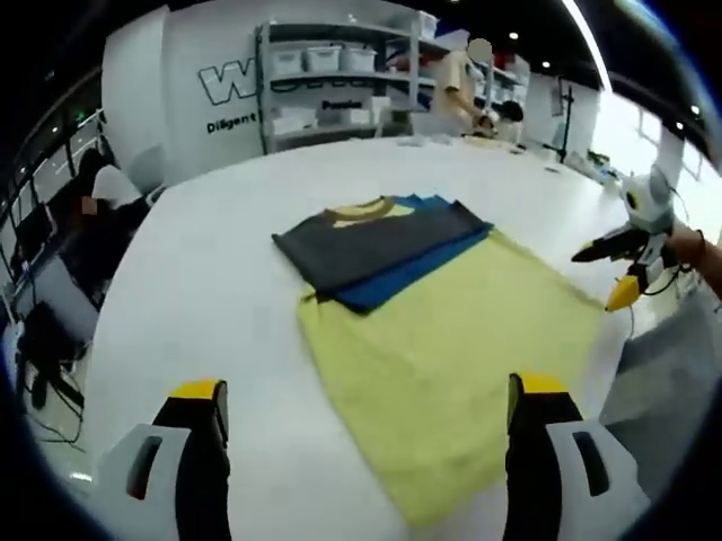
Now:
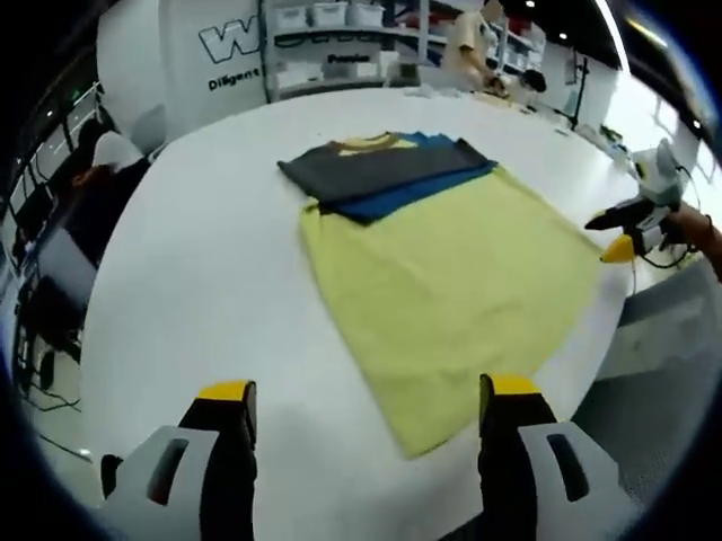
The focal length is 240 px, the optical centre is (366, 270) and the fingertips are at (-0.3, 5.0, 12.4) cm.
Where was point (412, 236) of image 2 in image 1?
[410, 323]
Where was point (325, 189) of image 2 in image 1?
[322, 273]
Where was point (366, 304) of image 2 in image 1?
[367, 400]
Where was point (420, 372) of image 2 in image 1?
[422, 462]
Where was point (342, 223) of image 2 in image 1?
[340, 312]
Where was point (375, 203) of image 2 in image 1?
[372, 287]
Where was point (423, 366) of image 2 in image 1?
[424, 453]
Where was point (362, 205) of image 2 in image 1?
[360, 291]
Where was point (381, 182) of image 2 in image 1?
[378, 261]
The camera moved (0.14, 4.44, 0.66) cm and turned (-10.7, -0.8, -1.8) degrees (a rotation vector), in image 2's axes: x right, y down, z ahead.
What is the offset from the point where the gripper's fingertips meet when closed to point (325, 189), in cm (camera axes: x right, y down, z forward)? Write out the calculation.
Same point in image 1: (322, 273)
Lens distortion: too large to triangulate
Estimated depth ≈ 26.7 cm
Right of the camera ≈ -4.8 cm
Down from the camera ≈ -9.4 cm
Offset = (right, down, depth) - fingertips = (-4.8, -9.4, 26.7) - (-0.3, 5.0, 12.4) = (-4.5, -14.4, 14.3) cm
Between the fingers? no
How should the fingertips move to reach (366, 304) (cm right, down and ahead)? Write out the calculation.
Same point in image 1: (367, 400)
Lens distortion: too large to triangulate
Estimated depth ≈ 18.5 cm
Right of the camera = (x - centre x) * depth / focal length = (366 - 366) * 18.5 / 240 = 0.0 cm
Down from the camera = (y - centre y) * depth / focal length = (304 - 270) * 18.5 / 240 = 2.6 cm
Offset = (right, down, depth) - fingertips = (0.0, 2.6, 18.5) - (-0.3, 5.0, 12.4) = (0.3, -2.4, 6.1) cm
Between the fingers? no
